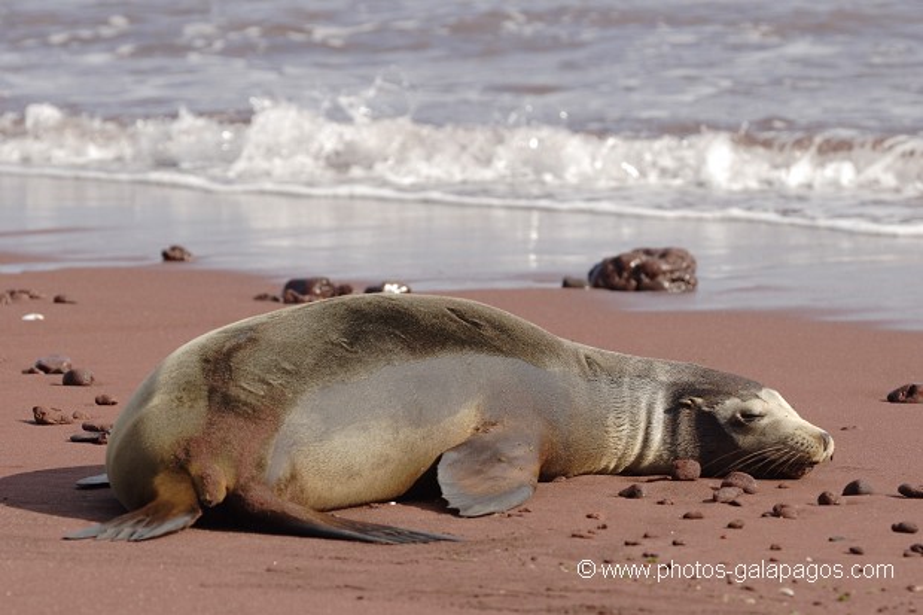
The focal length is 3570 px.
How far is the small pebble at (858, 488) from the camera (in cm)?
1099.2
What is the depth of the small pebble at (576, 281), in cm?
1954.7
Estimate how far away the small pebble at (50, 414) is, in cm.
1268.0
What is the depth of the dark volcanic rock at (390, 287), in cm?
1853.1
